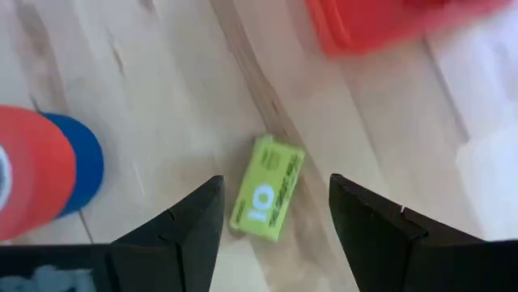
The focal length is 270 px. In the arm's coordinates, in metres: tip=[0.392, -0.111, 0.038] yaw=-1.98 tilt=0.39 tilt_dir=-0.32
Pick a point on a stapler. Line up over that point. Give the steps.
Stapler: pixel (268, 189)
Spot straight below the gripper: (279, 182)
Gap right in the picture ≈ -0.006 m
Gap up in the picture ≈ -0.004 m
Picture right, in the arm's axes = (cos(yaw), sin(yaw)) = (cos(-1.98), sin(-1.98)) = (-0.398, -0.917)
Picture up, in the arm's axes = (-sin(yaw), cos(yaw)) = (0.917, -0.398)
Move = gap right · picture right + gap up · picture up = -0.006 · (-0.398, -0.917) + (-0.004) · (0.917, -0.398) = (-0.001, 0.007) m
Goal = tip + move = (0.392, -0.111) + (-0.001, 0.007) = (0.391, -0.104) m
Length of the move = √((-0.001)² + 0.007²) = 0.007 m
Lined up before moving (within 0.02 m)? 0.007 < 0.02, so yes
